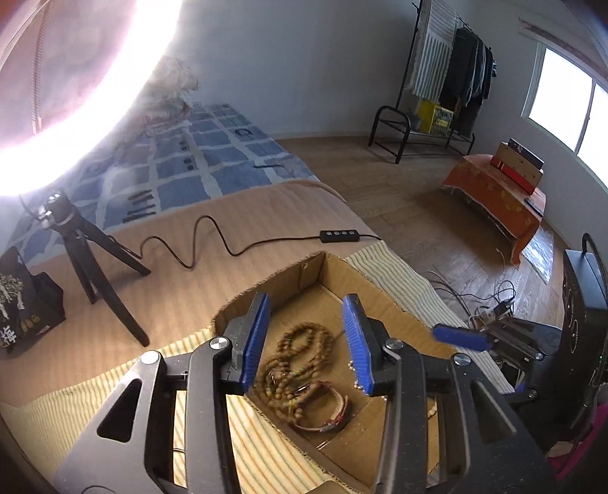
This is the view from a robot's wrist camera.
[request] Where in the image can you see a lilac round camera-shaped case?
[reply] not found
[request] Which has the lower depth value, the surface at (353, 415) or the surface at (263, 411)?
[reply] surface at (263, 411)
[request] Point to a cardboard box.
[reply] (374, 292)
